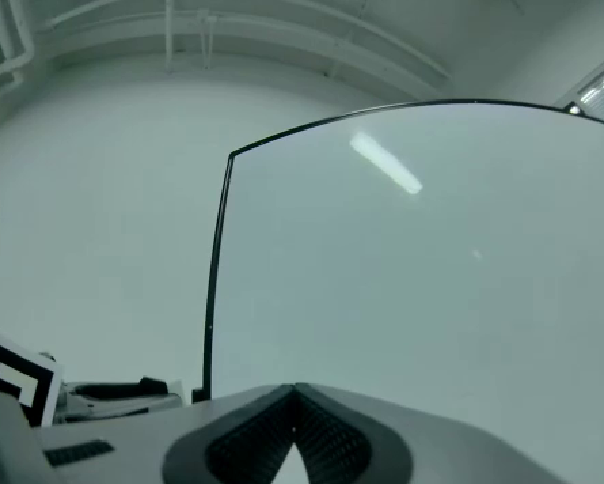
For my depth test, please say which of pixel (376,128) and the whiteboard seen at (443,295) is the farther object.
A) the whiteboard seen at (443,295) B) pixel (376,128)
B) pixel (376,128)
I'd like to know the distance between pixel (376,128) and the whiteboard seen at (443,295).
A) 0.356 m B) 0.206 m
A) 0.356 m
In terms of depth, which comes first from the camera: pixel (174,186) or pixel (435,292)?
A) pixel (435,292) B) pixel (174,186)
A) pixel (435,292)
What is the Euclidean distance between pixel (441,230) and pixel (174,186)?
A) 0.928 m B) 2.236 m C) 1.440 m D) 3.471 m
A) 0.928 m
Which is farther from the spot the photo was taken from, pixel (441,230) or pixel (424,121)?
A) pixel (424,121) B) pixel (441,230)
A) pixel (424,121)
